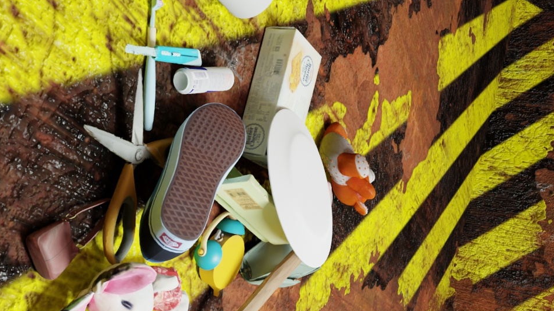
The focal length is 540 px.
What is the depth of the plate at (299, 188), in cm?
80.6
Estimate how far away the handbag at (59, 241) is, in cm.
57.7
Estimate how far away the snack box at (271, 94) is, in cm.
85.7
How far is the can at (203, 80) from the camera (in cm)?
70.5
